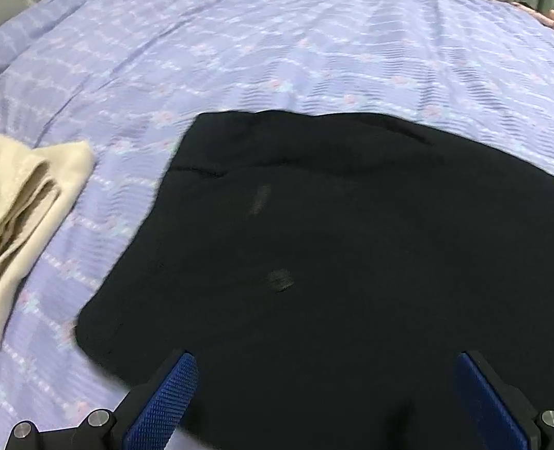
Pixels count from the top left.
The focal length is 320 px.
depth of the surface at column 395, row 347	15.5 centimeters
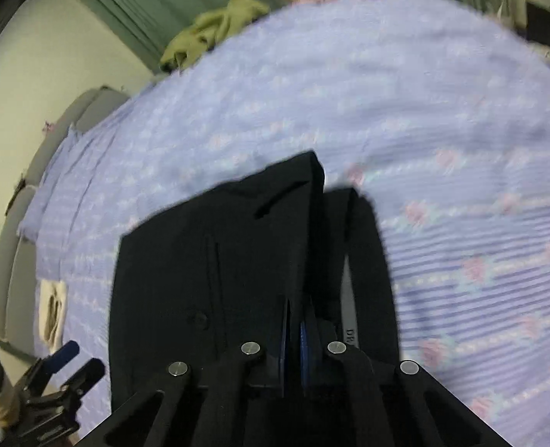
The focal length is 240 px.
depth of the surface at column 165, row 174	34.9 centimeters
